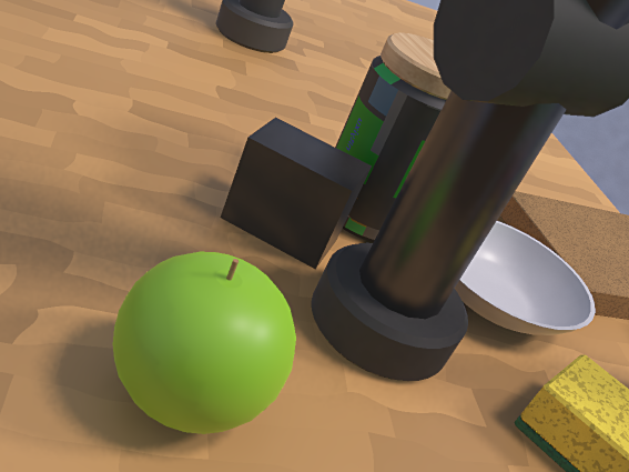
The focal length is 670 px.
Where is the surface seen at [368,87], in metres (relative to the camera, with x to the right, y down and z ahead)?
(0.037, -0.101, 0.463)

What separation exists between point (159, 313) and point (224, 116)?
343 mm

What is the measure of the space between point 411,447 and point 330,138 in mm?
341

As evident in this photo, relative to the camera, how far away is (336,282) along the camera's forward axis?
38.7cm

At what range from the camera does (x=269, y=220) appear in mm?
446

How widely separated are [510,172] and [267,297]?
0.136 m

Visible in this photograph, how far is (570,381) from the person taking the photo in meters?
0.390

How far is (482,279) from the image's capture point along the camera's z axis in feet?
1.676

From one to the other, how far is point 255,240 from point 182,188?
0.067m

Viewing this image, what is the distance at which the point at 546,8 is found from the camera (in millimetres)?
275

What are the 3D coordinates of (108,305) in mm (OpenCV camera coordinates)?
(-110, 37, 355)

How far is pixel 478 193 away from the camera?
33.8 centimetres

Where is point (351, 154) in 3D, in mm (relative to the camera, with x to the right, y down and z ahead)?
(26, -57, 479)

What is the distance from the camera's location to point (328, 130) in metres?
0.641

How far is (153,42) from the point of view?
66.1 cm

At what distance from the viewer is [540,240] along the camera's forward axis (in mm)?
569
